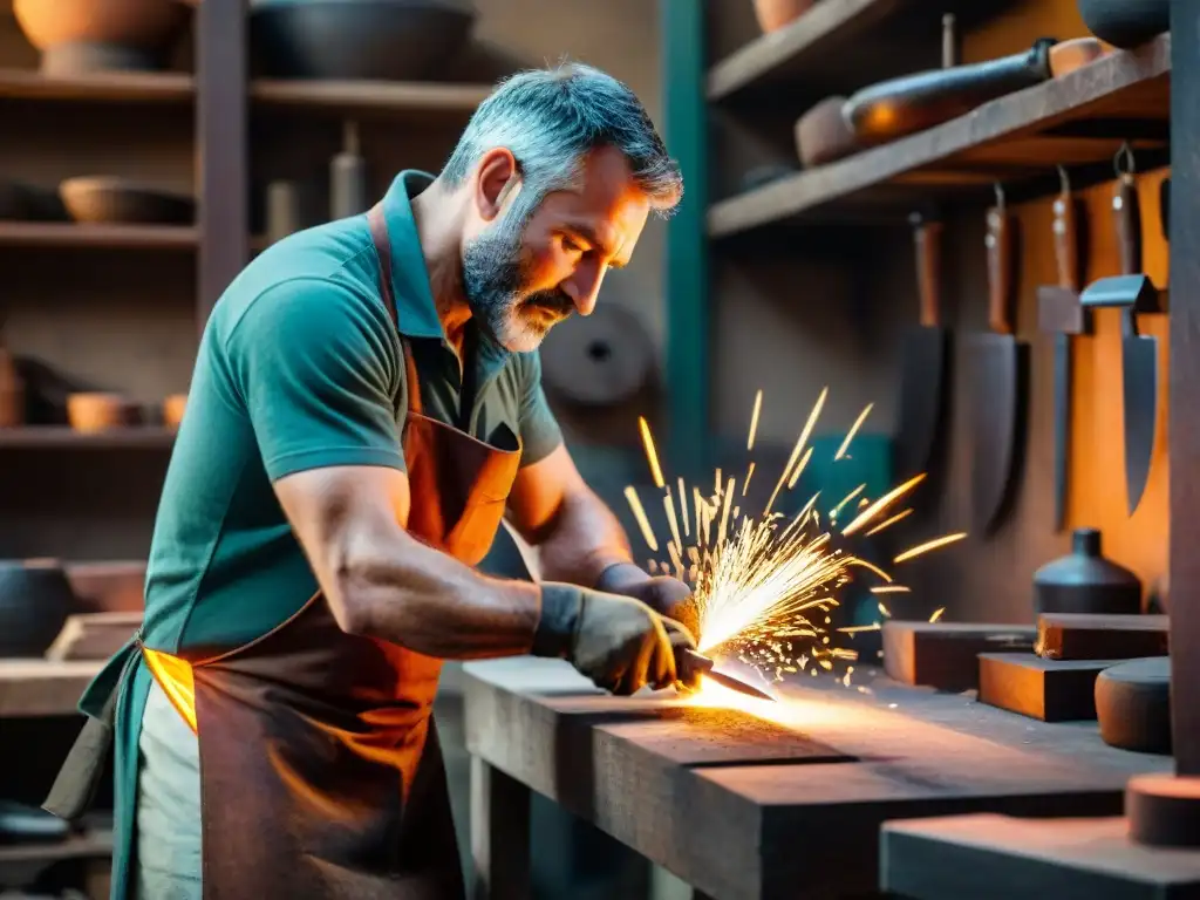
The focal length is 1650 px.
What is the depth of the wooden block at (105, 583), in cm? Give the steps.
Endpoints: (63, 566), (146, 566)
True size: about 19.0 cm
Apparent size = 146 - 63 = 83 px
Depth = focal length * true size / apparent size = 1650 * 19.0 / 83 = 377.7 cm
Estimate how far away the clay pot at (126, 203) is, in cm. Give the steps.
Endpoints: (60, 198), (193, 200)
True size: about 32.1 cm
Apparent size = sqrt((193 - 60)^2 + (200 - 198)^2) = 133 px
Depth = focal length * true size / apparent size = 1650 * 32.1 / 133 = 398.2 cm
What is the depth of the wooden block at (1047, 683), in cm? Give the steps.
Endpoints: (978, 694), (1117, 662)
True size: about 19.8 cm
Apparent size = sqrt((1117 - 978)^2 + (694 - 662)^2) = 143 px
Depth = focal length * true size / apparent size = 1650 * 19.8 / 143 = 228.5 cm
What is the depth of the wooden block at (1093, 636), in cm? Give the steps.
Endpoints: (1036, 636), (1169, 636)
True size: about 19.0 cm
Apparent size = 1169 - 1036 = 133 px
Depth = focal length * true size / apparent size = 1650 * 19.0 / 133 = 235.7 cm
